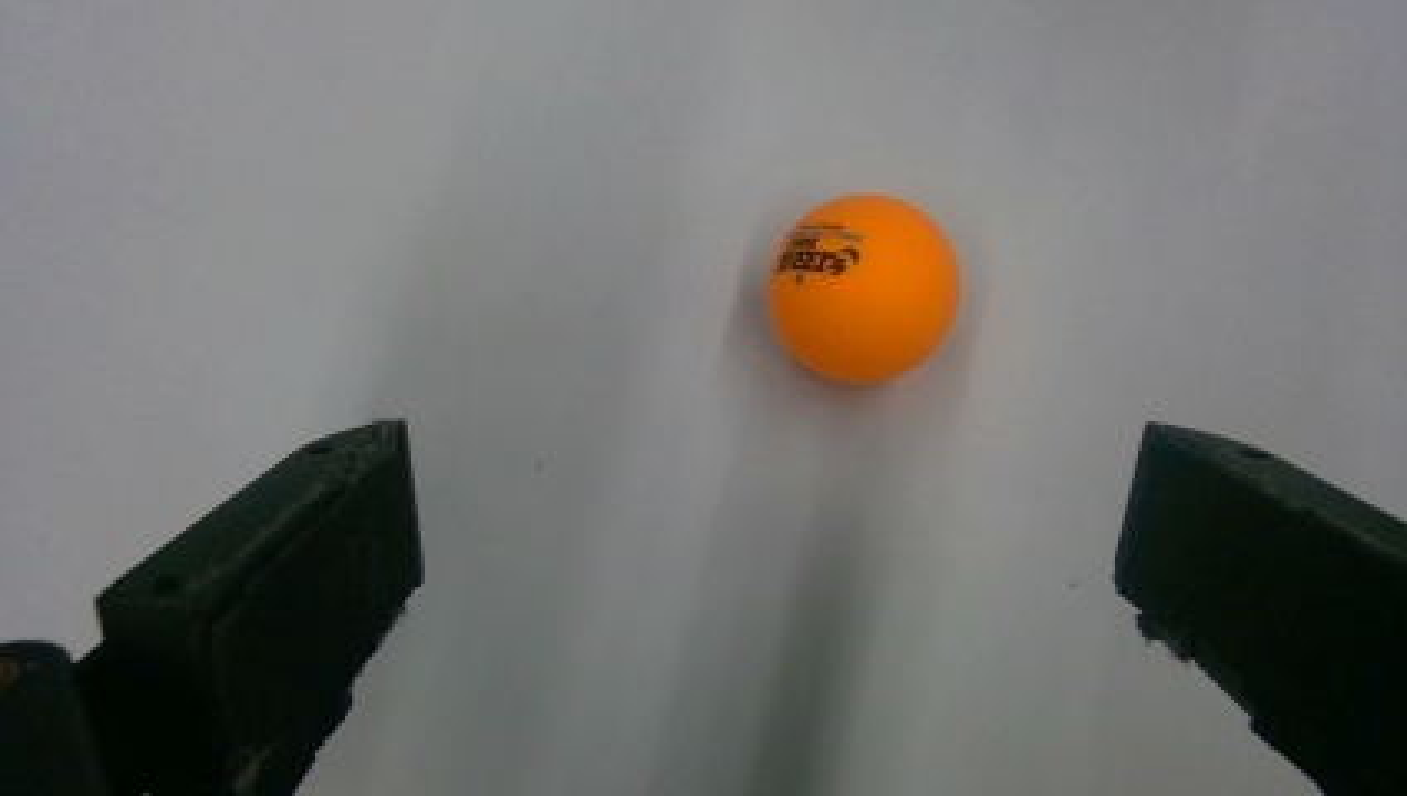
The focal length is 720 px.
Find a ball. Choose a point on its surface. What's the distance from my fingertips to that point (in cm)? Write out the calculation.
Where the fingertips would meet: at (765, 446), depth ≈ 11.4 cm
Ball: at (864, 290), depth ≈ 14.0 cm
Ahead = object depth - fingertip depth = 14.0 - 11.4 = 2.6 cm
Right of the fingertips ≈ 2.2 cm
Down from the fingertips ≈ -2.9 cm
Straight-line distance = √(ahead² + right² + down²) = √(2.6² + 2.2² + (-2.9)²) = 4.5 cm
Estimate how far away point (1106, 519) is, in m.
0.163
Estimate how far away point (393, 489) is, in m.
0.079
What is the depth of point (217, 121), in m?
0.214
